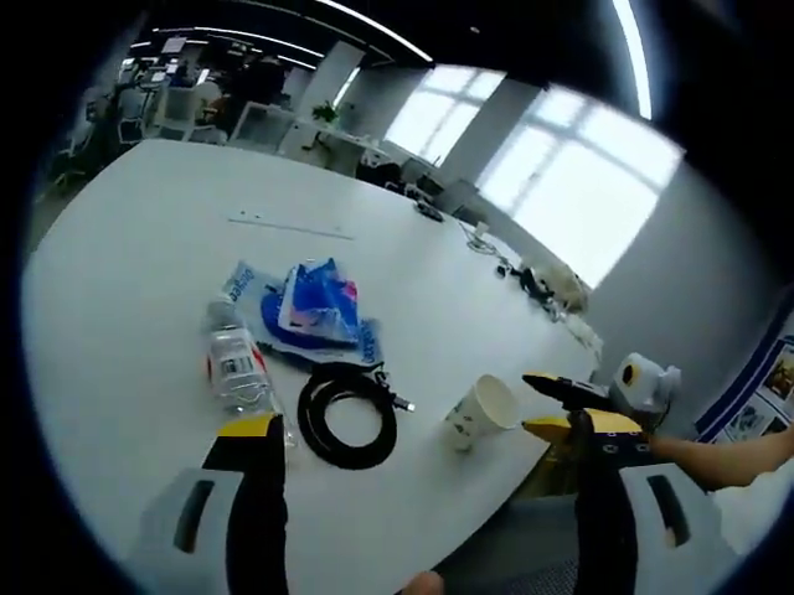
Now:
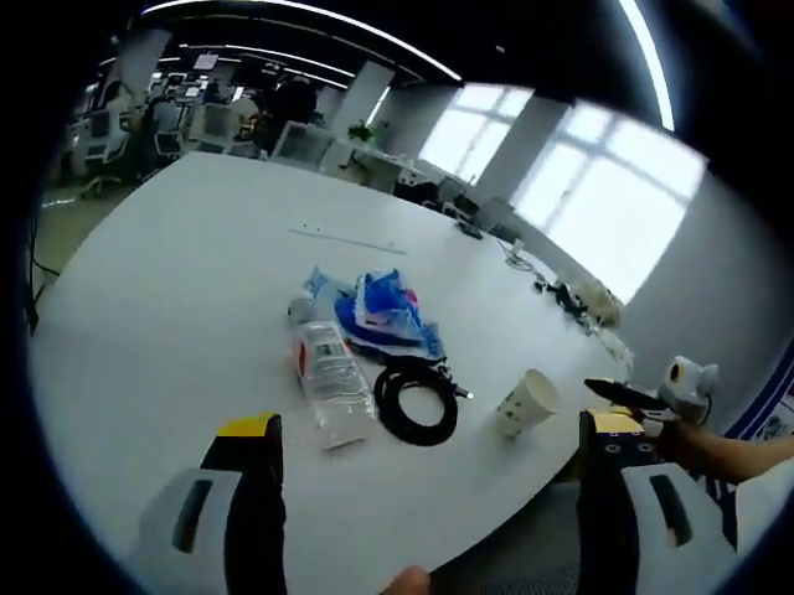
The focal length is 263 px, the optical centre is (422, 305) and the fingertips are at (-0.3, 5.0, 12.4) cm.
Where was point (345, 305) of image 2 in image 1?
[271, 303]
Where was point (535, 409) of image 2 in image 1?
[487, 424]
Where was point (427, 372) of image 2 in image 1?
[361, 380]
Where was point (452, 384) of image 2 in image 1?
[390, 394]
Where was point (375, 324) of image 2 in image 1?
[300, 326]
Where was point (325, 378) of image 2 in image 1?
[231, 399]
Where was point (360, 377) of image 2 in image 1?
[271, 396]
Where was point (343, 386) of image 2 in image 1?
[249, 408]
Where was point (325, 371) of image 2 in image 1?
[231, 391]
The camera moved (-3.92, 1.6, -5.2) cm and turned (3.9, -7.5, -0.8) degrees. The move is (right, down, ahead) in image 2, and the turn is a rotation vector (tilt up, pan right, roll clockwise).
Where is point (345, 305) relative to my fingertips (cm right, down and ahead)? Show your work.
In image 1: (271, 303)
Lens distortion: too large to triangulate
Estimated depth ≈ 36.0 cm
Right of the camera ≈ -10.8 cm
Down from the camera ≈ 0.0 cm
From the fingertips = (right, down, depth) − fingertips = (-10.8, 0.0, 36.0) − (-0.3, 5.0, 12.4) = (-10.5, -5.0, 23.6) cm
Would closing now pinch that exact spot? no
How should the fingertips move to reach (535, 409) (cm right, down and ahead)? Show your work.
In image 1: (487, 424)
Lens distortion: large, but it has little effect on this depth
Corrected for the turn = (487, 424) rotated by (-3.9, 7.5, 0.8) degrees = (526, 453)
Parallax in y = 453 − 409 = 44 px
Pixels from centre = 453 − 305 = 148 px
Depth = (focal length × move down − pixels from centre × move ahead) ÷ parallax = (263 × 1.6 − 148 × (-5.2)) ÷ 44 = (420.8 − (-769.6)) ÷ 44 = 1190.4 ÷ 44 = 27.1 cm
Right of the camera ≈ 13.2 cm
Down from the camera ≈ 12.2 cm
From the fingertips = (right, down, depth) − fingertips = (13.2, 12.2, 27.1) − (-0.3, 5.0, 12.4) = (13.5, 7.2, 14.7) cm
Would closing now pinch that exact spot? no
